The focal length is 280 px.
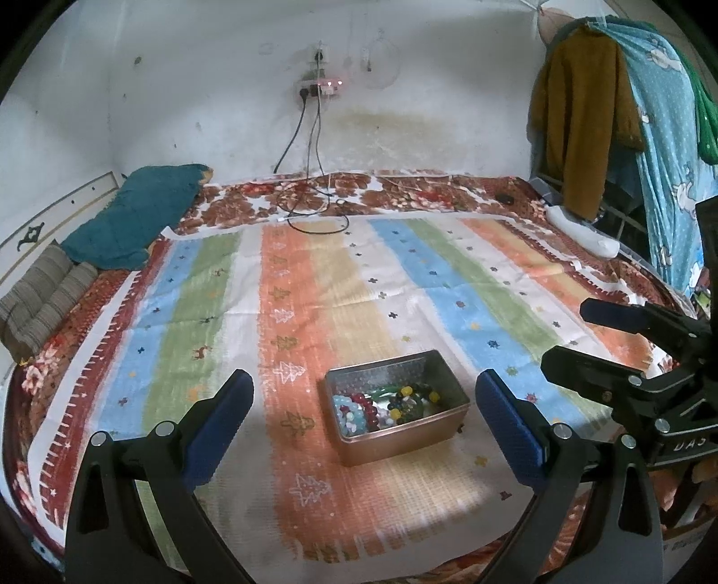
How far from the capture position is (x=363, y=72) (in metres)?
0.839

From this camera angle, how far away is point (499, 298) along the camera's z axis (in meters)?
0.537

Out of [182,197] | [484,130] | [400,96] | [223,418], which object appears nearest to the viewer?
[223,418]

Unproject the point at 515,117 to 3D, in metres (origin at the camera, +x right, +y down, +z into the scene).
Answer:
(0.780, -0.917, 1.041)

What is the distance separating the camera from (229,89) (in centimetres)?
75.8

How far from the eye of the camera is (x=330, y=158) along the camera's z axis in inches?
41.10

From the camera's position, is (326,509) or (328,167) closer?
(326,509)

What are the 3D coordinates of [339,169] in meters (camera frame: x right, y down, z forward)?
(-0.104, -0.536, 1.080)

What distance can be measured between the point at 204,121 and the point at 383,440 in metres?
1.207

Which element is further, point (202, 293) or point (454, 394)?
point (202, 293)

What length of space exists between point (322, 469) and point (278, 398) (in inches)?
4.21

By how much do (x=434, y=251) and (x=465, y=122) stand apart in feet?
2.714

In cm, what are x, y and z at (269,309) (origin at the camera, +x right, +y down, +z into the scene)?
(-16.6, 2.2, 46.6)

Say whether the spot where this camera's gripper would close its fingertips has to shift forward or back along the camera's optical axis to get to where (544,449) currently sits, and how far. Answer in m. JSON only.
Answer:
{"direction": "back", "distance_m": 0.076}

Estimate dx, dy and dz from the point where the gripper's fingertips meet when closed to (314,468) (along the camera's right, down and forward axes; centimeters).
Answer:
(-5.2, 14.8, 11.9)

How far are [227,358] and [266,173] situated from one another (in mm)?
910

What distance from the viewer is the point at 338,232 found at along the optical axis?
29.37 inches

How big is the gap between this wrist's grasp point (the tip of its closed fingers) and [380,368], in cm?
19.4

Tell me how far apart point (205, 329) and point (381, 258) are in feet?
1.352

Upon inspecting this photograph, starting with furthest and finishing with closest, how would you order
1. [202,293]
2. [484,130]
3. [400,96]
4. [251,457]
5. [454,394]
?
1. [484,130]
2. [400,96]
3. [202,293]
4. [454,394]
5. [251,457]

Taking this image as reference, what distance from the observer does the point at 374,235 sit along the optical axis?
2.440 ft

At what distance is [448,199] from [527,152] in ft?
2.308

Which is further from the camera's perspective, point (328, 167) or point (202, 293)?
point (328, 167)

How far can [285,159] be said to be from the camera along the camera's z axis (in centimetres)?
100.2

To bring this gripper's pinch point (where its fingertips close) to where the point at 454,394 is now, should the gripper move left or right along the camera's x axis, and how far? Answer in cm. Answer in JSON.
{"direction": "right", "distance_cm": 10.4}

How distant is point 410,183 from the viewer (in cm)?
107.3

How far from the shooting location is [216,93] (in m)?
0.749
